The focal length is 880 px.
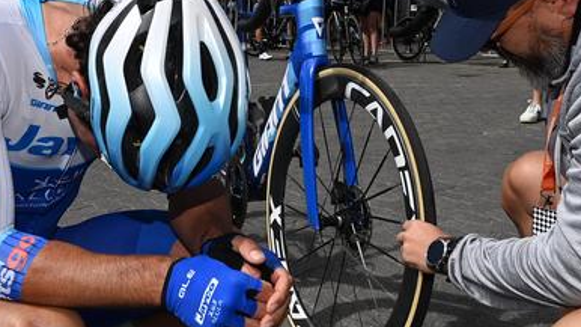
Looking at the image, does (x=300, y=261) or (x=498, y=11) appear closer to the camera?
(x=498, y=11)

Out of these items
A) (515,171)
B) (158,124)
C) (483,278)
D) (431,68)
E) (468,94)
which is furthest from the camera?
(431,68)

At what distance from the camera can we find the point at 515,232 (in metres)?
5.00

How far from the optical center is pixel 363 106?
122 inches

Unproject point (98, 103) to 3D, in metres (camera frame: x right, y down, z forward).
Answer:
(-0.43, -0.13, 1.96)

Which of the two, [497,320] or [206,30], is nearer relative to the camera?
[206,30]

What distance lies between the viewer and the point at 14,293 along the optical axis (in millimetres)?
2071

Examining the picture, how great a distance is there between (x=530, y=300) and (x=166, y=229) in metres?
1.05

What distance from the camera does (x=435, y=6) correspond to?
9.42 ft

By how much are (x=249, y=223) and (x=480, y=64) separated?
1117 cm

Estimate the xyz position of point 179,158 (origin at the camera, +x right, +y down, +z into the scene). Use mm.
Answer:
(-250, -10, 1989)

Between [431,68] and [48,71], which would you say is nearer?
[48,71]

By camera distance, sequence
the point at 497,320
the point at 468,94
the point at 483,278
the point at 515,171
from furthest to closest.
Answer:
the point at 468,94, the point at 497,320, the point at 515,171, the point at 483,278

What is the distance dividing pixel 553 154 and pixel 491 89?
9.29m

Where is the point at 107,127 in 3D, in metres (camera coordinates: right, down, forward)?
(-0.41, -0.08, 1.96)

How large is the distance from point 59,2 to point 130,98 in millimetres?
640

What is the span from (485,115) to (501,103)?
1.03m

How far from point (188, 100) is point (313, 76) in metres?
1.43

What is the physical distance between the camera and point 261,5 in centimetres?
371

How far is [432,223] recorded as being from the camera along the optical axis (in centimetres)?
287

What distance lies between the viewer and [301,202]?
3.93 m

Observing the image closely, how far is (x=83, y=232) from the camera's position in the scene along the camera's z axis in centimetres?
264

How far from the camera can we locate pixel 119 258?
2.10m
